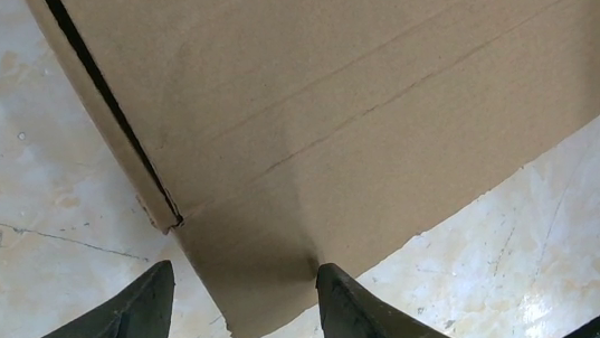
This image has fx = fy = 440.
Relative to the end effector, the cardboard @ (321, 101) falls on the right.
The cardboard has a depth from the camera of 5 inches.
